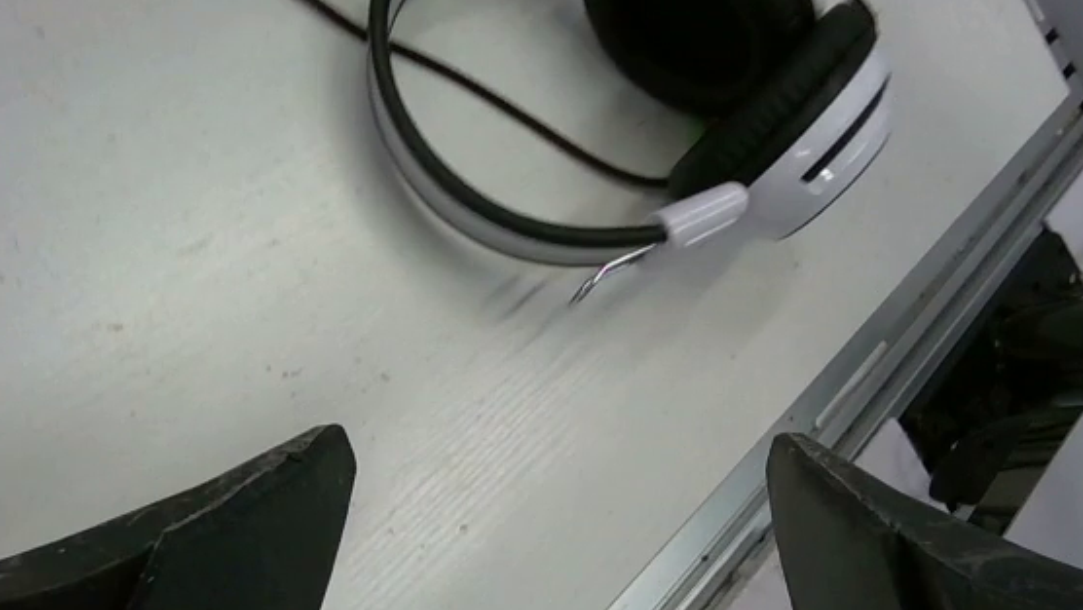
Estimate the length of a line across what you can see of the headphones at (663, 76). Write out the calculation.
Physical span ≈ 18.8 cm
Edges: (369, 76), (889, 76)
Span in pixels = 889 − 369 = 520 px
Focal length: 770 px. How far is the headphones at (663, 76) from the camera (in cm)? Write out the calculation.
Depth = focal length × physical span ÷ span in pixels = 770 × 18.8 ÷ 520 = 27.8 cm
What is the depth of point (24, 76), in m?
0.237
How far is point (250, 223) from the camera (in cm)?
26.6
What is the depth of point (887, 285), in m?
0.423
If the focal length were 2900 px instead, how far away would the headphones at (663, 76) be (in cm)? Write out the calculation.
Depth = focal length × physical span ÷ span in pixels = 2900 × 18.8 ÷ 520 = 104.8 cm
